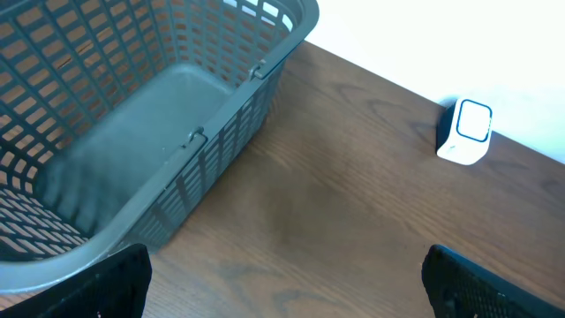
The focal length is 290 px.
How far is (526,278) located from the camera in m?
0.542

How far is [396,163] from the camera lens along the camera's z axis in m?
0.608

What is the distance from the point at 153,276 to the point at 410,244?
448mm

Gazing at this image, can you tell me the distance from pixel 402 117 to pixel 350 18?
25.2 cm

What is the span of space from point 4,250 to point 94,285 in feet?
0.754

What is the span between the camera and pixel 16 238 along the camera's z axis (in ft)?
0.841

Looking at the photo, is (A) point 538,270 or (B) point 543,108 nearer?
(A) point 538,270

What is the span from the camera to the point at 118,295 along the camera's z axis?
81mm

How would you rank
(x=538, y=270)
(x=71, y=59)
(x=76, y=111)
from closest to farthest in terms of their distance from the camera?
1. (x=71, y=59)
2. (x=76, y=111)
3. (x=538, y=270)

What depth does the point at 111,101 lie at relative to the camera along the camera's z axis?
1.638 feet

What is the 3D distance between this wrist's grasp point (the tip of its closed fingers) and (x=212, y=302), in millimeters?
402

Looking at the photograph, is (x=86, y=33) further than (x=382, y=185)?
No

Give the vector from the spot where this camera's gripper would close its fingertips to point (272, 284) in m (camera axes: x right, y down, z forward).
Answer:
(-0.020, 0.169, 0.366)

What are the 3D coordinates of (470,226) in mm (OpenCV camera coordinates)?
(371, 136, 571)

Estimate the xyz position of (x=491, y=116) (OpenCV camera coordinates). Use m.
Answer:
(0.434, -0.090, 0.597)

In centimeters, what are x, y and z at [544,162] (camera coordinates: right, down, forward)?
(62.1, 0.7, 68.0)

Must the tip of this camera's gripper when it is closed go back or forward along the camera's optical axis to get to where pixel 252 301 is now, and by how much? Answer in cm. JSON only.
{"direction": "forward", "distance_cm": 35.0}

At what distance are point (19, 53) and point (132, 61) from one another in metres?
0.174

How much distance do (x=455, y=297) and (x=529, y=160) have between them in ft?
2.632

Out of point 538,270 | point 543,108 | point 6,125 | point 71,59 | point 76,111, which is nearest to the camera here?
point 6,125

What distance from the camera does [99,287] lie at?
72 millimetres

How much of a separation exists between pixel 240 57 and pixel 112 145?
270mm

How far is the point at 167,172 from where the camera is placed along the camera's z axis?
229 millimetres

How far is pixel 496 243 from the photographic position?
0.564 metres

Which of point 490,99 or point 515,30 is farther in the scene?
point 490,99

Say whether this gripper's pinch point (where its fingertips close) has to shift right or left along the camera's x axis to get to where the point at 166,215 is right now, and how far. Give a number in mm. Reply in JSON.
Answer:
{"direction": "left", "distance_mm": 136}

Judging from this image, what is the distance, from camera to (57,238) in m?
0.337
